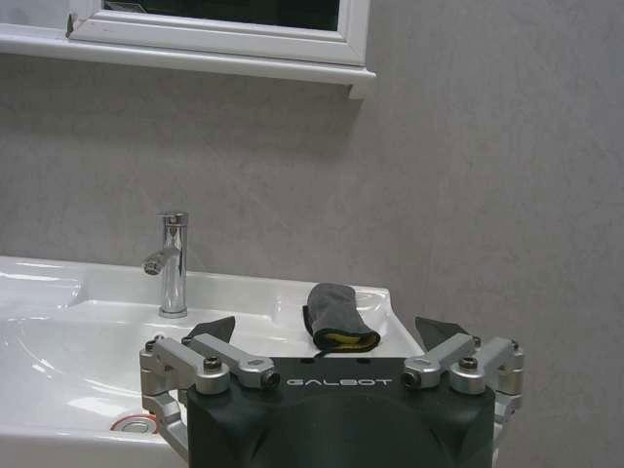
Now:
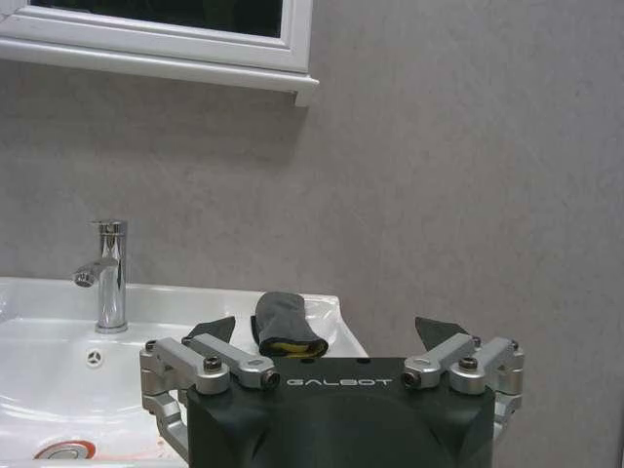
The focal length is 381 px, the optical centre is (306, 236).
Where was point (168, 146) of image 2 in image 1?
[225, 140]
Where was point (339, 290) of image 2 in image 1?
[390, 282]
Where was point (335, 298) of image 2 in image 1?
[386, 291]
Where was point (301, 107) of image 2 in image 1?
[356, 100]
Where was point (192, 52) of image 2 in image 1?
[251, 48]
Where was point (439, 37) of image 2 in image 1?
[501, 22]
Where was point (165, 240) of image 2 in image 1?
[221, 230]
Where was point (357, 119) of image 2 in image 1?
[411, 111]
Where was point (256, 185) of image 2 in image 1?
[309, 178]
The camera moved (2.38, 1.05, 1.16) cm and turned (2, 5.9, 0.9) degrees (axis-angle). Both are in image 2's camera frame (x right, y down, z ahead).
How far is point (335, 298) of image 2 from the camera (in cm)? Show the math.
Match in image 1: (386, 291)
Lens distortion: small
Without the rotation = (386, 291) rotated by (-2, -5.9, -0.9) degrees = (347, 303)
Shift in x = 347 - 335 = 12 px
Pixels from centre = 347 - 306 = 41 px
Depth = (focal length * move right - pixels from centre * move ahead) / shift = (381 * 2.38 - 41 * 1.16) / 12 = (906.78 - 47.56) / 12 = 859.22 / 12 = 71.6 cm
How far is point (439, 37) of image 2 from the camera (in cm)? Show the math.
Match in image 1: (501, 22)
Lens distortion: small
Without the rotation = (501, 22) rotated by (-2, -5.9, -0.9) degrees = (448, 46)
Shift in x = 448 - 439 = 9 px, too small to triangulate
Depth: about 73.1 cm
